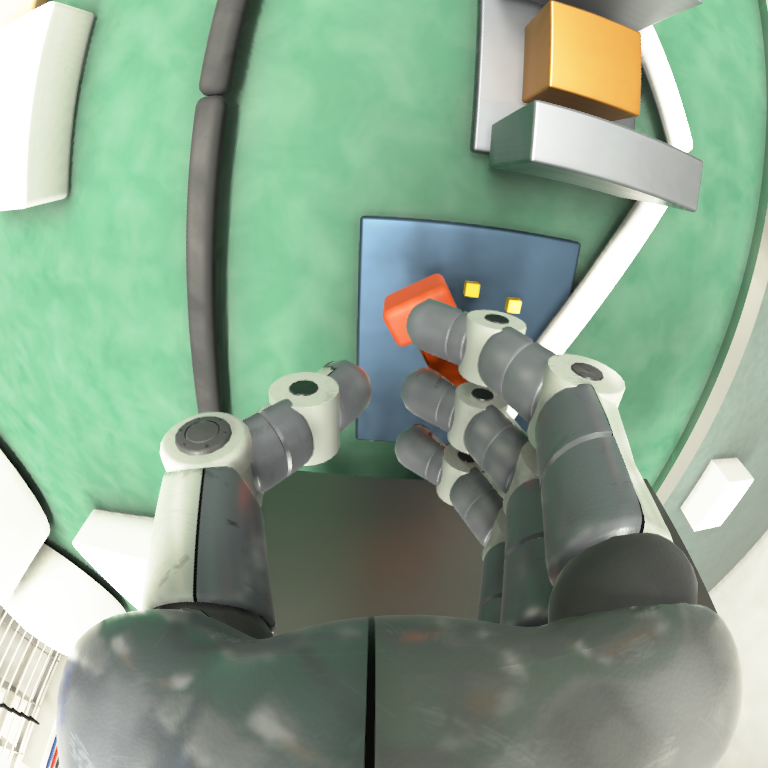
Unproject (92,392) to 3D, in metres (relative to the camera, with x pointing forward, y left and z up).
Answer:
(0.327, 0.327, -0.010)

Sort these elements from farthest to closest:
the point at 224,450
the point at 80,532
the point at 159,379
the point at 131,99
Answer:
the point at 80,532
the point at 159,379
the point at 131,99
the point at 224,450

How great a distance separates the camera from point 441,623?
34 millimetres

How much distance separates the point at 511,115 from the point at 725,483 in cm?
196.0

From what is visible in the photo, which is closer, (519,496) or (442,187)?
(519,496)

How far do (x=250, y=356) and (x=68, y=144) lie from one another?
266mm

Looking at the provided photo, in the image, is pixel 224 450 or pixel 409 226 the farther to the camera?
pixel 409 226

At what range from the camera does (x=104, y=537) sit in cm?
39.1

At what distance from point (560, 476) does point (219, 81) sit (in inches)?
10.58

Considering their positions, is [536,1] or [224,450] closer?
[224,450]

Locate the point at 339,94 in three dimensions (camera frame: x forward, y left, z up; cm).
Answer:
(19.2, 2.9, 19.2)

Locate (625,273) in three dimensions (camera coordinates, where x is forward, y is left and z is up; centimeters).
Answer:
(24.3, -19.2, 8.8)

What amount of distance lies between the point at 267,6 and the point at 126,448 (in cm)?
46.2

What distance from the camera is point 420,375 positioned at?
0.151 metres

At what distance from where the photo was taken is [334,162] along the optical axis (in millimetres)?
218

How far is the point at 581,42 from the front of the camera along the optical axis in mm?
118

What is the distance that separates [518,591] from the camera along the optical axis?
2.79 inches

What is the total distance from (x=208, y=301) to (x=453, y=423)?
0.658 ft

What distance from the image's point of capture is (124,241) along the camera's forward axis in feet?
0.801

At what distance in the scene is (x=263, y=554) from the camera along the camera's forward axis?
0.262ft

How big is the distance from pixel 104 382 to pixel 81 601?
0.639m

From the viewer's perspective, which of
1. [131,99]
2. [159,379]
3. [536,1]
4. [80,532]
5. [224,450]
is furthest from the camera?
[80,532]

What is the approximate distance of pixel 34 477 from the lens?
434 mm
